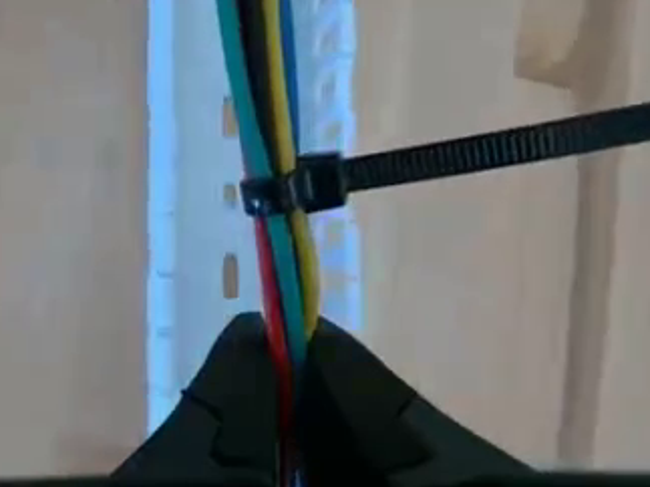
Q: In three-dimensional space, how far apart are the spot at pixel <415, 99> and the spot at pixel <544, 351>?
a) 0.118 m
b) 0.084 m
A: b) 0.084 m
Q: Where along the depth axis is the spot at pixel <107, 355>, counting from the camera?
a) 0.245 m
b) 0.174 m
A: b) 0.174 m
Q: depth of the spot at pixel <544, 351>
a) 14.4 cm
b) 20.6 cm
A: b) 20.6 cm
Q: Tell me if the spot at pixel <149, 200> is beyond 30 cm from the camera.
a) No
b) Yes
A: a) No
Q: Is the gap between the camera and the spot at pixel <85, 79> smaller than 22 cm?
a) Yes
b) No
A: a) Yes
